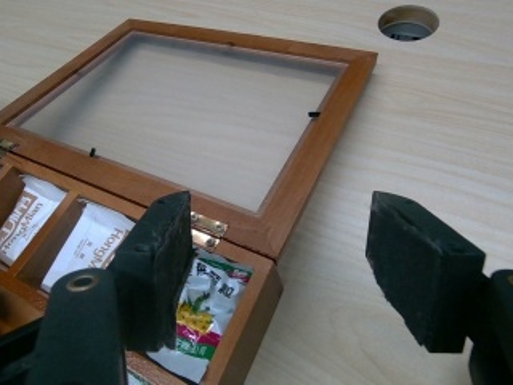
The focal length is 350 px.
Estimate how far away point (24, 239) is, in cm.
21.6
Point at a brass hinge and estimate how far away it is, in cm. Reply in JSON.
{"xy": [209, 230], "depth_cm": 18.0}
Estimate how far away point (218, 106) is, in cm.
29.5
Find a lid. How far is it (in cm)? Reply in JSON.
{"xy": [204, 111], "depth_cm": 29.5}
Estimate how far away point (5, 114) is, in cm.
27.2
